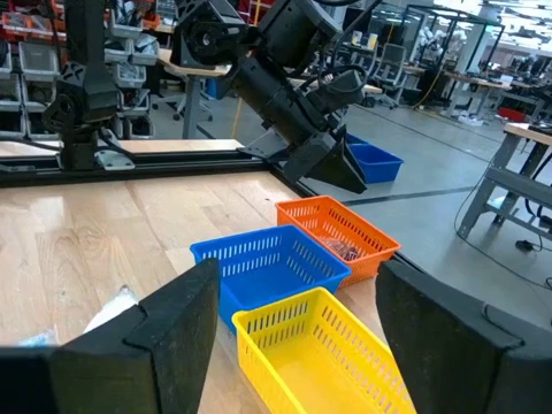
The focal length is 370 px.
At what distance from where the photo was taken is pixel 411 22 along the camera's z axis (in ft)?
18.004

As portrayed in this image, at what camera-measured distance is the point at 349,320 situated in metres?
0.362

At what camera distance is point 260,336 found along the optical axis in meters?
0.355

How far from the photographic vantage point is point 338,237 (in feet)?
1.910

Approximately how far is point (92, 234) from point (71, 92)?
0.664 feet

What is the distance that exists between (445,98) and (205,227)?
639.3cm

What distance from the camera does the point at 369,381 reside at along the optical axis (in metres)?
0.342

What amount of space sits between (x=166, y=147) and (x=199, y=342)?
2.365ft

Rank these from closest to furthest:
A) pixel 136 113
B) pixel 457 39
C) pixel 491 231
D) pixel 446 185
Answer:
pixel 136 113
pixel 491 231
pixel 446 185
pixel 457 39

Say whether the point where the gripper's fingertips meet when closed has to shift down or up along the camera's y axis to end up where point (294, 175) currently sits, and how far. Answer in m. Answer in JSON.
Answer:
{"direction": "up", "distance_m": 0.052}

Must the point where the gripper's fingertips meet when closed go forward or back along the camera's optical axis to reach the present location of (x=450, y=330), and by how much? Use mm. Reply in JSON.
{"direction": "back", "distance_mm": 39}

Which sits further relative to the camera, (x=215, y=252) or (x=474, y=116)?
(x=474, y=116)

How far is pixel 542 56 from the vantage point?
4985mm

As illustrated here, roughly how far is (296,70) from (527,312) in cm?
226.9

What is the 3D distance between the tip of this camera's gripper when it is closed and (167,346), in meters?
0.053

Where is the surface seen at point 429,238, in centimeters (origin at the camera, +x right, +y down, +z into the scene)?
(106.0, 22.0, 261.6)

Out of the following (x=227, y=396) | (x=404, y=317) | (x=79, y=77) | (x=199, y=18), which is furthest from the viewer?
(x=79, y=77)

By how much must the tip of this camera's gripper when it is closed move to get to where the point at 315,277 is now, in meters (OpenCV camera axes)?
(0.043, 0.069, 0.356)

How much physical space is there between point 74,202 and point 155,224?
0.127 m

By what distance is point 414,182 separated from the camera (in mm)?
3543

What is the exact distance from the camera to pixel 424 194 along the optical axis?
10.920 feet

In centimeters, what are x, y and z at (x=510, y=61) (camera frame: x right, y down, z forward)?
(323.3, -201.3, 525.3)

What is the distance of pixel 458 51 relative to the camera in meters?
5.611

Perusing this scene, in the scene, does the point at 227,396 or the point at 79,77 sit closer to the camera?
the point at 227,396

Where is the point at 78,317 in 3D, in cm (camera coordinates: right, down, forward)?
(-19.4, 10.9, 35.4)

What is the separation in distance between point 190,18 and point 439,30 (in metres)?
6.206
